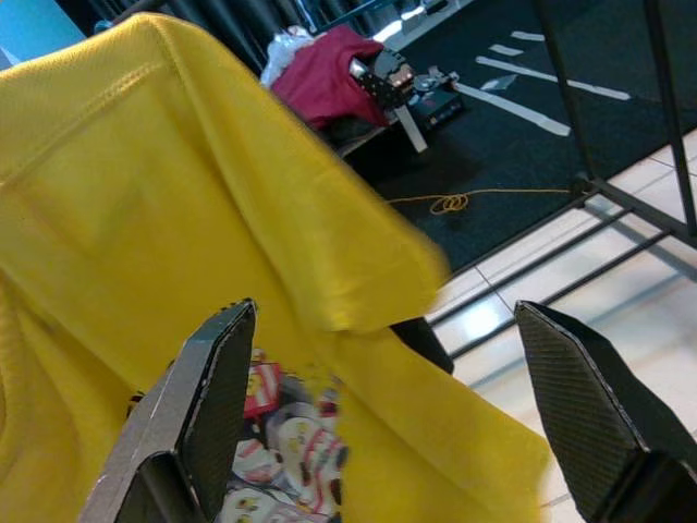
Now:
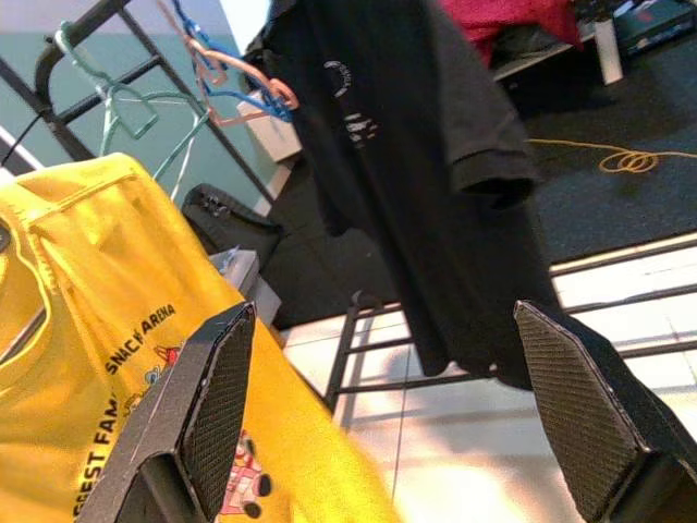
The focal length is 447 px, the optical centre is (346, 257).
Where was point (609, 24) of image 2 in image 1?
[406, 110]
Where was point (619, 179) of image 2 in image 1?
[446, 217]
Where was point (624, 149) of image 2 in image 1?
[443, 196]
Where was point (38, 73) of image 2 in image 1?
out of view
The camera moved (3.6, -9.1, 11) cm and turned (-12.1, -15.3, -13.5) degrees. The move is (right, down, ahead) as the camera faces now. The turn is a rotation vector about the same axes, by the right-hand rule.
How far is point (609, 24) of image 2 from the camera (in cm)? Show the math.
Match in image 1: (406, 110)
Lens distortion: small
Without the rotation = (406, 110) rotated by (12.1, 15.3, 13.5) degrees = (601, 14)
Disparity in y = 14 - 24 = -10 px
Pixels from centre = 14 - 257 = -243 px
Depth = (focal length × move down - pixels from centre × move ahead) / disparity = (447 × (-9.1) - (-243) × 11) / (-10) = (-4067.7 - (-2673)) / (-10) = -1394.7 / (-10) = 139.5 cm
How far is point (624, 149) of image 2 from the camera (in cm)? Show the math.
Match in image 1: (443, 196)
Lens distortion: small
Without the rotation = (443, 196) rotated by (12.1, 15.3, 13.5) degrees = (614, 128)
Disparity in y = 128 - 149 = -21 px
Pixels from centre = 128 - 257 = -129 px
Depth = (focal length × move down - pixels from centre × move ahead) / disparity = (447 × (-9.1) - (-129) × 11) / (-21) = (-4067.7 - (-1419)) / (-21) = -2648.7 / (-21) = 126.1 cm
